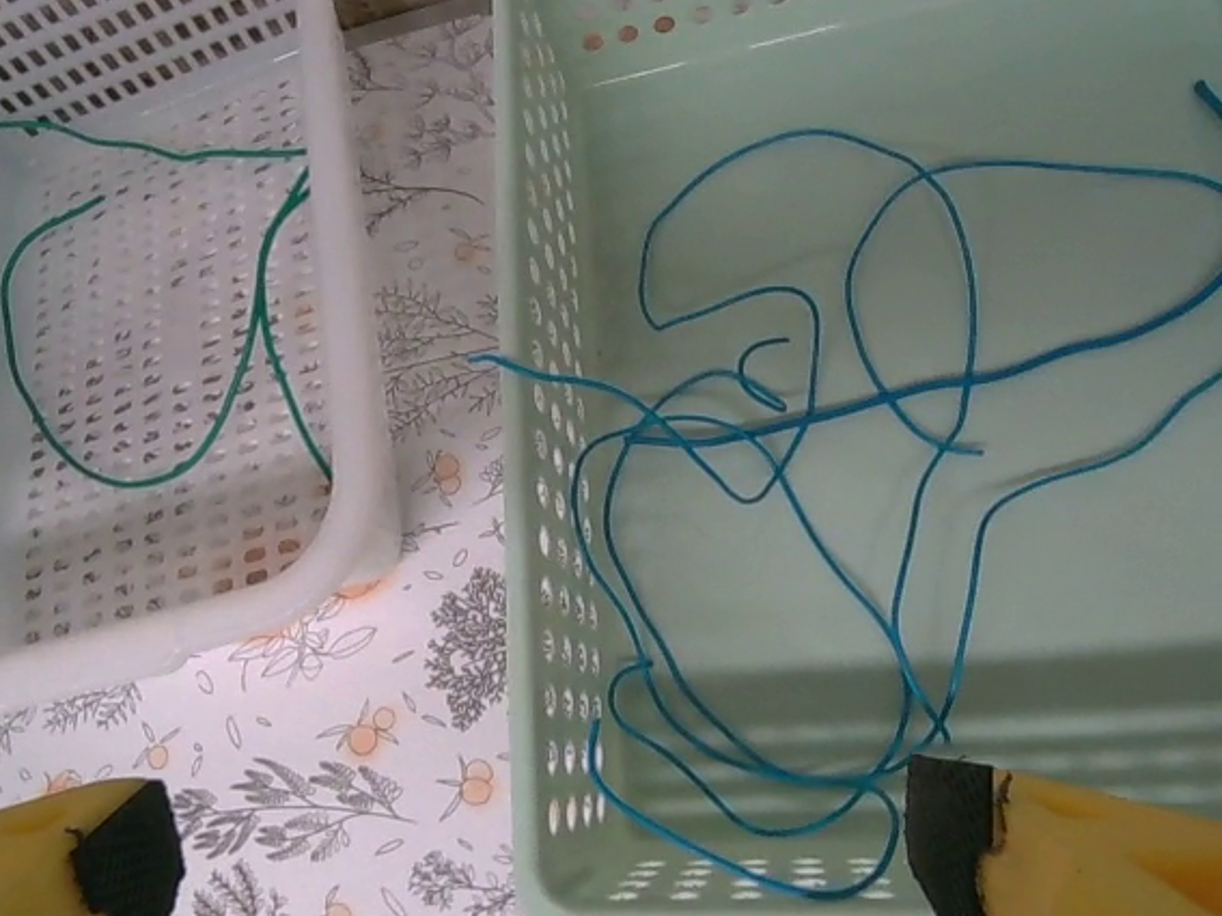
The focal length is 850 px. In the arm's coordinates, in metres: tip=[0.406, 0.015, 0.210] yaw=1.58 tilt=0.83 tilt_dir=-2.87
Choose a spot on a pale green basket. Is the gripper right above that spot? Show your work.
Pale green basket: pixel (634, 78)
Spot straight below the gripper: (711, 803)
Gap right in the image ≈ -0.004 m
Gap up in the image ≈ 0.286 m
Image right, in the arm's axes = (cos(yaw), sin(yaw)) = (cos(1.58), sin(1.58)) = (-0.009, 1.000)
Image up, in the arm's axes = (-sin(yaw), cos(yaw)) = (-1.000, -0.009)
Move = gap right × image right + gap up × image up = -0.004 × (-0.009, 1.000) + 0.286 × (-1.000, -0.009) = (-0.286, -0.007) m
New position = tip + move = (0.406, 0.015) + (-0.286, -0.007) = (0.120, 0.008) m
Distance to move = √((-0.286)² + (-0.007)²) = 0.286 m
Lined up (within 0.02 m)? 0.286 ≥ 0.02, so no
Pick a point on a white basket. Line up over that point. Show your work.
White basket: pixel (11, 580)
Spot straight below the gripper: (711, 803)
Gap right in the image ≈ -0.299 m
Gap up in the image ≈ 0.099 m
Image right, in the arm's axes = (cos(yaw), sin(yaw)) = (cos(1.58), sin(1.58)) = (-0.009, 1.000)
Image up, in the arm's axes = (-sin(yaw), cos(yaw)) = (-1.000, -0.009)
Move = gap right × image right + gap up × image up = -0.299 × (-0.009, 1.000) + 0.099 × (-1.000, -0.009) = (-0.096, -0.300) m
New position = tip + move = (0.406, 0.015) + (-0.096, -0.300) = (0.310, -0.285) m
Distance to move = √((-0.096)² + (-0.300)²) = 0.315 m
Lined up already (within 0.02 m)? 0.315 ≥ 0.02, so no
